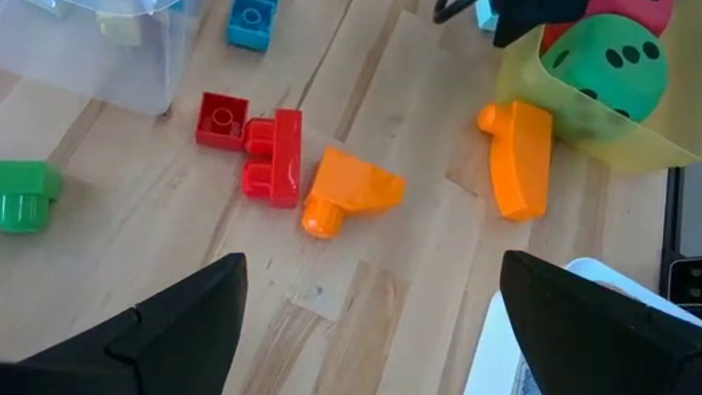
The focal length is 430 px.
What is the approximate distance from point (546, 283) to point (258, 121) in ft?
0.81

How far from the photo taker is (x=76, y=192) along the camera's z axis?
0.893ft

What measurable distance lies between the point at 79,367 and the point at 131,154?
268 millimetres

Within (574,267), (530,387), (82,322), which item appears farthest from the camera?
(530,387)

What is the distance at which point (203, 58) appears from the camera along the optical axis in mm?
326

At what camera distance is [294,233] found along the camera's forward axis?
310 millimetres

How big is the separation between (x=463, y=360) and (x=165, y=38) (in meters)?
0.29

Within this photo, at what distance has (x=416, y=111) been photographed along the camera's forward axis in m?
0.37

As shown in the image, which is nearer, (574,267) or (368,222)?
(574,267)

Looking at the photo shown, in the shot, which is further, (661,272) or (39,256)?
(661,272)

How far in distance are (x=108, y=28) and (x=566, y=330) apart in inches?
9.66

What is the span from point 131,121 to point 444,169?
0.798 ft

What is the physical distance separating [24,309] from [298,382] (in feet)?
0.56

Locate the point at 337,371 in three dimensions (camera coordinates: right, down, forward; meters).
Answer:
(-0.009, 0.117, 0.293)

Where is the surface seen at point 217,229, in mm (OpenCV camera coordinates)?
(-92, 22, 294)

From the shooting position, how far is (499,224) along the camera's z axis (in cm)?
36.6

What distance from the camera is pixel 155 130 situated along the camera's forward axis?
300 millimetres

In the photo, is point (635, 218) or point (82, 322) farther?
point (635, 218)

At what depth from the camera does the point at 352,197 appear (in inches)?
11.75

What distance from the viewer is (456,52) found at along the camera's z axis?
1.334 feet

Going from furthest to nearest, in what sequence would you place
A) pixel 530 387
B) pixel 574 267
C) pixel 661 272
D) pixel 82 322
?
pixel 661 272 > pixel 530 387 > pixel 574 267 > pixel 82 322

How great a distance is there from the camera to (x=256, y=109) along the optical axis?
0.33 meters

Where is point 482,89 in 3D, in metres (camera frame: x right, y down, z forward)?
(0.121, -0.100, 0.403)
